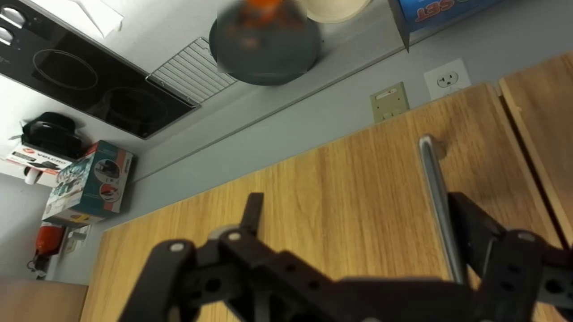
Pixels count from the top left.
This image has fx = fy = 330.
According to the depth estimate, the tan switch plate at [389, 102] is 65.6 cm from the camera.
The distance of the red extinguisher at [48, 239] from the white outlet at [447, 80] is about 157.4 cm.
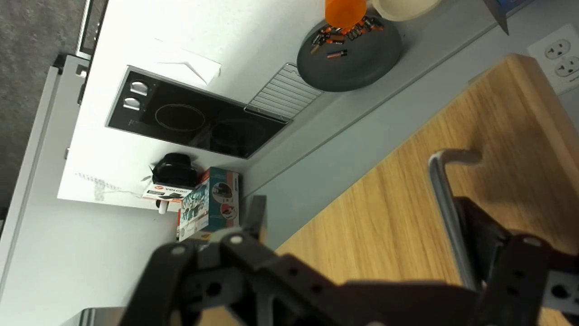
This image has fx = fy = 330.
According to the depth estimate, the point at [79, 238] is 153.5 cm from the camera.
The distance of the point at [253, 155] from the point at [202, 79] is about 46.6 cm.
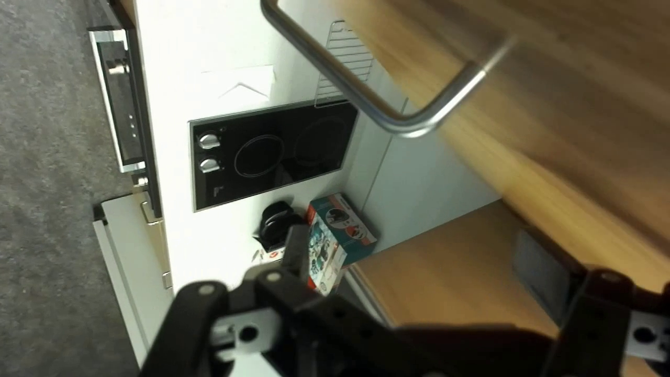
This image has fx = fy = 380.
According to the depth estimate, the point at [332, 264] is 132.7 cm from the camera.
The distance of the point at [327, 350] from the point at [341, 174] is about 126.8 cm.
